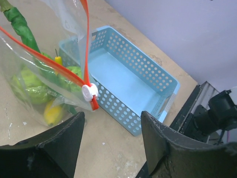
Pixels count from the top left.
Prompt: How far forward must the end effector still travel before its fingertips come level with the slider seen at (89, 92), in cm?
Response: About 0.9 cm.

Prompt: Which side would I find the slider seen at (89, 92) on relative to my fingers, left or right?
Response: Left.

